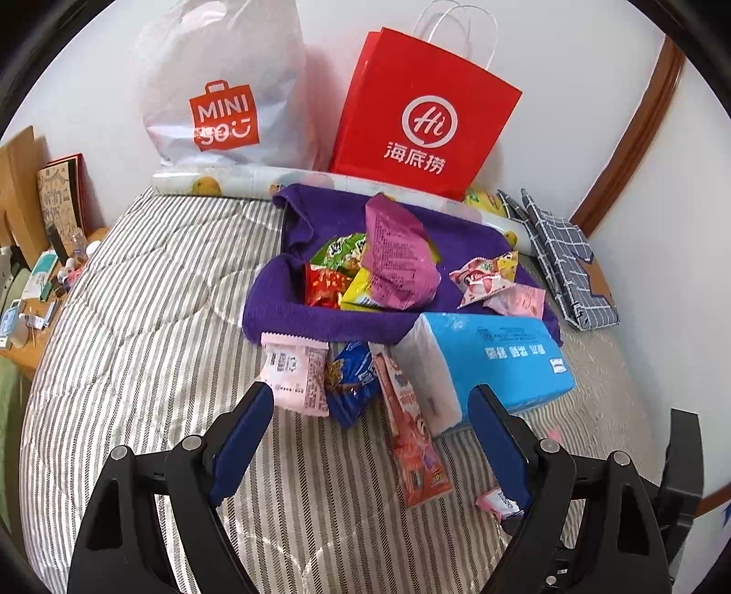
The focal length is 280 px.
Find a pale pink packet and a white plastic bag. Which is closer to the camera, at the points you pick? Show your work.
Pale pink packet: at (293, 370), depth ≈ 17.6 cm
White plastic bag: at (237, 112), depth ≈ 25.4 cm
Comparison: 17.6 < 25.4
Answer: pale pink packet
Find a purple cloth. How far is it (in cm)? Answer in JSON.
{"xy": [318, 215], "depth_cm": 33.9}
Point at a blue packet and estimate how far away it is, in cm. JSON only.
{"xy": [351, 382], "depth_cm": 19.6}
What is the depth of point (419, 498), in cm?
16.0
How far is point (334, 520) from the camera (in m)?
0.141
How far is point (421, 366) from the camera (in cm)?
20.6
